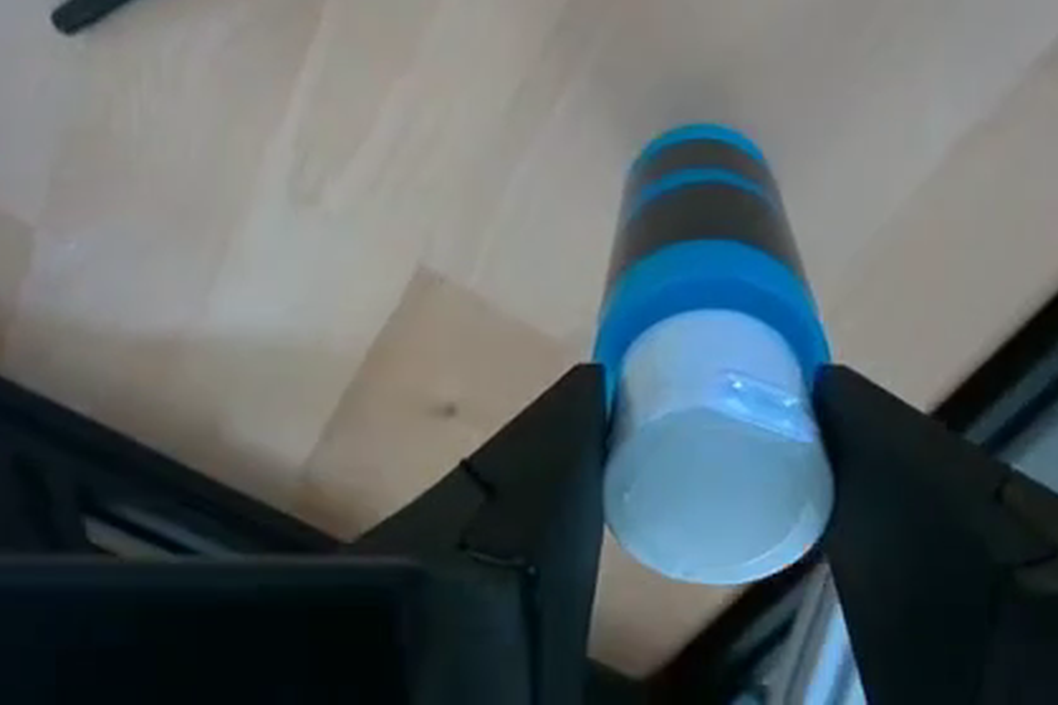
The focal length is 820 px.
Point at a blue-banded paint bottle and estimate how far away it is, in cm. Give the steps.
Position in the image: (713, 347)
Edges: (597, 358), (826, 349)
Span in the image = √((826 − 597)² + (358 − 349)²) = 229 px
Real span ≈ 3.0 cm
Depth = focal length × real span ÷ span in the image = 820 × 3.0 ÷ 229 = 10.7 cm
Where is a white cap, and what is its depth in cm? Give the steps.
Position in the image: (718, 481)
Edges: (718, 312), (718, 582)
Span in the image = 582 − 312 = 270 px
Real span ≈ 3.2 cm
Depth = focal length × real span ÷ span in the image = 820 × 3.2 ÷ 270 = 9.7 cm
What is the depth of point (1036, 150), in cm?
19.3
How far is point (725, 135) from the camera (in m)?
0.17
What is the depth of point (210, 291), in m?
0.23
